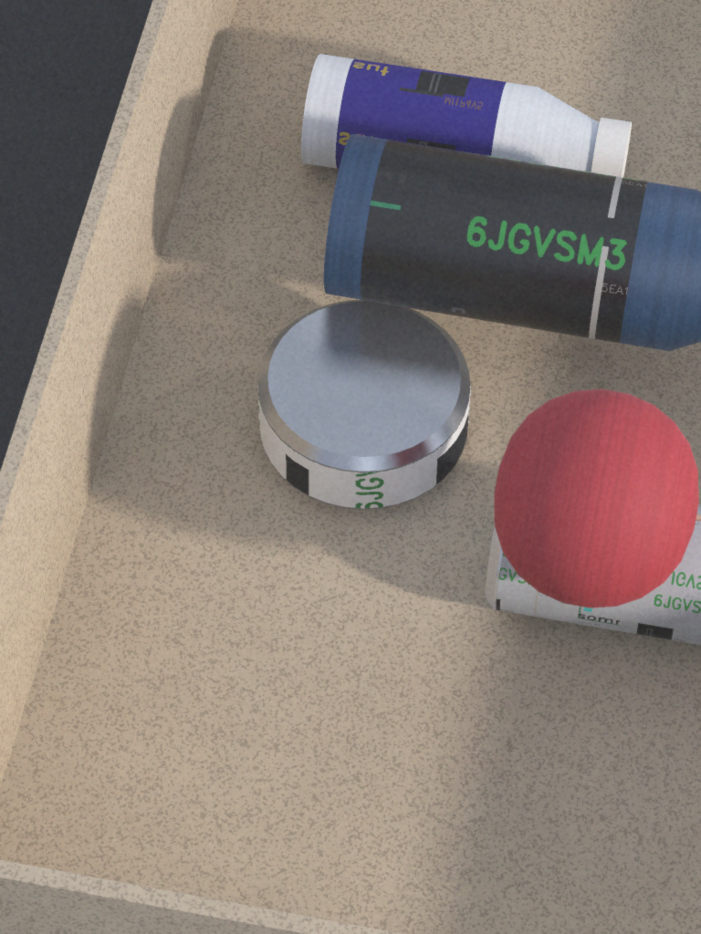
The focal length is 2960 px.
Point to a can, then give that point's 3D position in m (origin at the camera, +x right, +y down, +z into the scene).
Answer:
[363,404], at (0.005, -0.025, 1.172)

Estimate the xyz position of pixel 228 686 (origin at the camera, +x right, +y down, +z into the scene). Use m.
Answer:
(-0.047, 0.084, 1.139)

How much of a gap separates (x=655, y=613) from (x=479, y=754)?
0.281ft

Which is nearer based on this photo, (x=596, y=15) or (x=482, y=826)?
(x=482, y=826)

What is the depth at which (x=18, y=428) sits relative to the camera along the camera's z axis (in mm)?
1064

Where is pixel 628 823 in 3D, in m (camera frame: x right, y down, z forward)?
(0.104, 0.133, 1.107)

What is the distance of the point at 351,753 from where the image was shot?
1123 mm

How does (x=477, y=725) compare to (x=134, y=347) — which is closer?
(x=477, y=725)

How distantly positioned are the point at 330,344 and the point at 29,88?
220 millimetres

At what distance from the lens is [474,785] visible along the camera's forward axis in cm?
111.5

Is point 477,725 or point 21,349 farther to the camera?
point 21,349

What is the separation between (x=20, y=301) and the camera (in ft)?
4.096

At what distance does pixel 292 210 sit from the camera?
4.178 ft

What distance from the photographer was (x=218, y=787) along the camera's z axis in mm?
1114

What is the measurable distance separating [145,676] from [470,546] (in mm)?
140

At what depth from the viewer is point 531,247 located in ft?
3.796

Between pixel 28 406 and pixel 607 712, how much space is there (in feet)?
0.827

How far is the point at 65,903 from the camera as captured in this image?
0.969 metres
